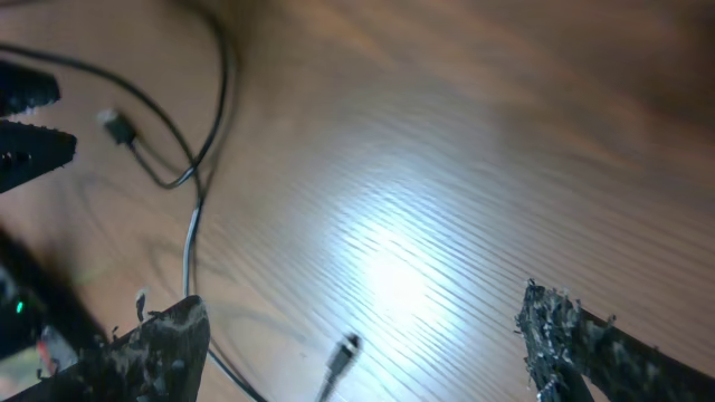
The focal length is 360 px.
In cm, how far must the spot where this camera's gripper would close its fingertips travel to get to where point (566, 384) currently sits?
5.0

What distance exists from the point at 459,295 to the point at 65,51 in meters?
0.383

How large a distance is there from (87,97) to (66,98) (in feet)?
0.127

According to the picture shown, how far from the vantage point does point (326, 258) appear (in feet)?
0.731

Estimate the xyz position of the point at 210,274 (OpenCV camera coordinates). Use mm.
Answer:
(-113, 59, 283)

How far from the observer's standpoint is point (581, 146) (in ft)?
0.479

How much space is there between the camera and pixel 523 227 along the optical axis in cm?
16.4

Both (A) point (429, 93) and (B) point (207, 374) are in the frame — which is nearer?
(A) point (429, 93)

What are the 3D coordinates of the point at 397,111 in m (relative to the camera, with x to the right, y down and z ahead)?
(0.021, -0.044, 0.181)

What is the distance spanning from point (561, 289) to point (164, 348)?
0.158 meters

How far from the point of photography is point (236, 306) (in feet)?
0.905

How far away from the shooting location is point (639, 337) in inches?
5.92

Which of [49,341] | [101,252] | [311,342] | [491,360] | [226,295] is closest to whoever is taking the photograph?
[491,360]

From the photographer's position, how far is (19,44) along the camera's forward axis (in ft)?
1.162

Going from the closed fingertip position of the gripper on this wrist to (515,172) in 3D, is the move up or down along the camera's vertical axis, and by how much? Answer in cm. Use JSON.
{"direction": "up", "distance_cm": 4.7}

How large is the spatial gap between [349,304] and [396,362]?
4.3 centimetres

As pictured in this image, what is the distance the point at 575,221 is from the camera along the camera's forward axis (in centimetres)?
15.3

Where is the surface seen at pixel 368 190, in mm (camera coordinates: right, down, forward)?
(8, -5, 199)

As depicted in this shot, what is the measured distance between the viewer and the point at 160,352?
75mm

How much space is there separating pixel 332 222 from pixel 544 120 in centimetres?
12.2

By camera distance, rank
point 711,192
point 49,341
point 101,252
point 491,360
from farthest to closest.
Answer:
point 49,341
point 101,252
point 491,360
point 711,192

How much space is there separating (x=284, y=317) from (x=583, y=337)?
8.32 inches

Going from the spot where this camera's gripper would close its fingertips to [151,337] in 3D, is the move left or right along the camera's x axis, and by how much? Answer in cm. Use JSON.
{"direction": "left", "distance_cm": 4.1}

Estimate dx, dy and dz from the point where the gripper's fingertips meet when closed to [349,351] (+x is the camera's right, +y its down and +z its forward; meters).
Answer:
(-0.003, 0.062, 0.135)

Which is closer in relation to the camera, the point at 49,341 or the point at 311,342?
the point at 311,342

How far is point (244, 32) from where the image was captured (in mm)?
217
